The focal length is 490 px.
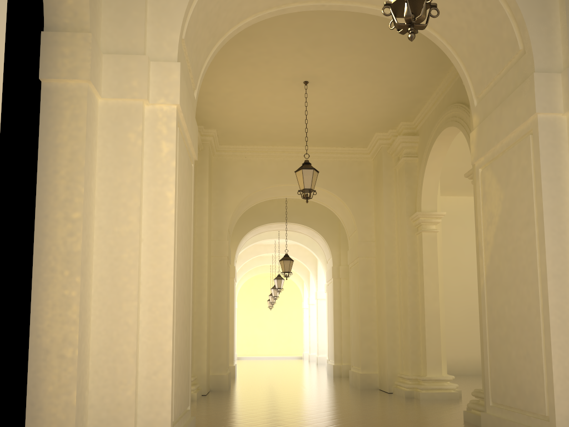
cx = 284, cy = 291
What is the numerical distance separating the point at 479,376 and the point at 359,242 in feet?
24.9

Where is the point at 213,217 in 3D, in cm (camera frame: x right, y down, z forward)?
(-194, -201, 1322)

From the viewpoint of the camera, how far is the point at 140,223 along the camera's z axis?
14.8 ft

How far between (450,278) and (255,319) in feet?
76.5

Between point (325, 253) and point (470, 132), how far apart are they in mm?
10397

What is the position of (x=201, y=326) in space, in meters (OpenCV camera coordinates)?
(-2.04, 0.85, 11.92)

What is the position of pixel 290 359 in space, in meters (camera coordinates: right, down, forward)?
(0.44, 4.69, 33.45)

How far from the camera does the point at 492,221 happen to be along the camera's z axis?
19.1 ft

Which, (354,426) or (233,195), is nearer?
(354,426)

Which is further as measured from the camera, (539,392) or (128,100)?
(539,392)

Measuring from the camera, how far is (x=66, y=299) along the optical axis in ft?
13.3

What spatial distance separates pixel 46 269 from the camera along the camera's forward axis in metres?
4.07

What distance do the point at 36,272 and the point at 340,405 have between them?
7035mm

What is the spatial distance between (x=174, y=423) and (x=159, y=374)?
0.61 m

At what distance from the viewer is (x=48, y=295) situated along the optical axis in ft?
13.3

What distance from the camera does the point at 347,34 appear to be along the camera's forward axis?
27.8 feet

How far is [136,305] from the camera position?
4379 millimetres

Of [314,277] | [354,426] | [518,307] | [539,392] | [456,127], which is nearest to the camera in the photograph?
[539,392]

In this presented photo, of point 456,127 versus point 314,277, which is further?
point 314,277

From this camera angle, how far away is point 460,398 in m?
10.8

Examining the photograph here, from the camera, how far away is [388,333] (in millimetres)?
12172

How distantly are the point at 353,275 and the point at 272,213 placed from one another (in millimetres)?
5154

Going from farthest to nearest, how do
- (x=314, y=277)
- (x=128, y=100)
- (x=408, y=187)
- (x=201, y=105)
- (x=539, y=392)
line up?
(x=314, y=277) > (x=408, y=187) > (x=201, y=105) > (x=539, y=392) > (x=128, y=100)
